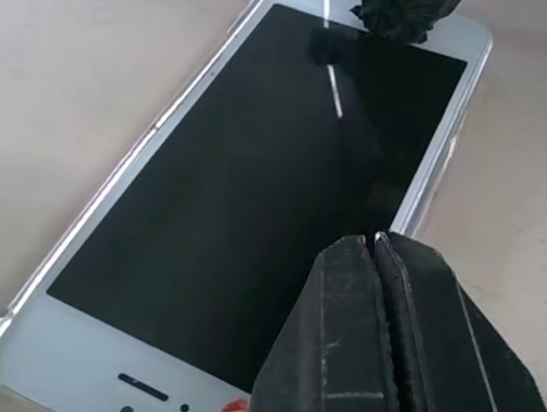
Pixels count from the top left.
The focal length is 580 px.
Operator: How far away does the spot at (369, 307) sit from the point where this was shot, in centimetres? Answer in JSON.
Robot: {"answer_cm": 6.9}
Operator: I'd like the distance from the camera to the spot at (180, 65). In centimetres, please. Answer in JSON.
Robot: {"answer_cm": 15.4}
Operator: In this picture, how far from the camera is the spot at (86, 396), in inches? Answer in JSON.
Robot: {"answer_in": 4.0}
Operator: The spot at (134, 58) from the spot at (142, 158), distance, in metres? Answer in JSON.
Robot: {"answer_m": 0.037}
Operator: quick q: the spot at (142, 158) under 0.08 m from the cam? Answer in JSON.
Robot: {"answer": false}
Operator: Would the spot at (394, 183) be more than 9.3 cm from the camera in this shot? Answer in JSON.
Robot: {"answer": true}
